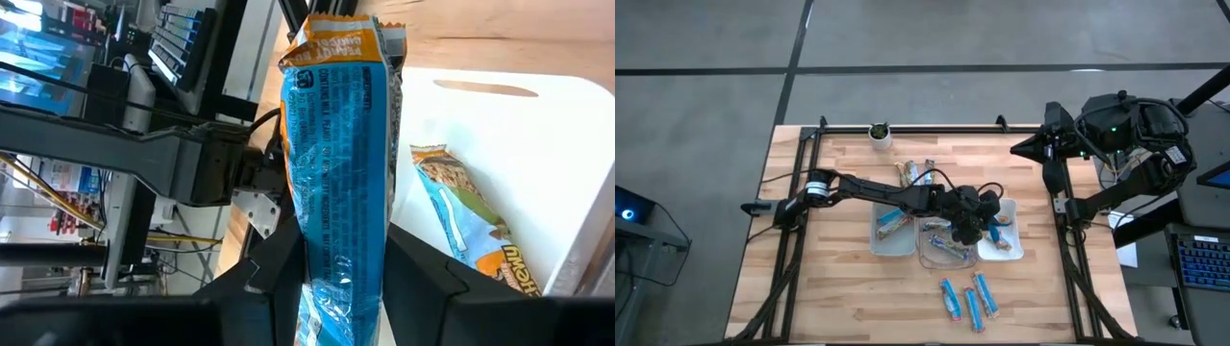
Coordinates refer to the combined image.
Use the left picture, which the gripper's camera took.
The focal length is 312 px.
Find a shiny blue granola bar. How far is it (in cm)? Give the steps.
Position in the image: (342, 165)
Opposite edges: (287, 177), (395, 185)
Apparent span = √((395 − 287)² + (185 − 177)²) = 108 px
True span ≈ 2.9 cm
Depth = focal length × true span / apparent span = 312 × 2.9 / 108 = 8.4 cm
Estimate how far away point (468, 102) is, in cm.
22.5
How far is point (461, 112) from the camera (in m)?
0.230
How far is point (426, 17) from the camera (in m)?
0.276
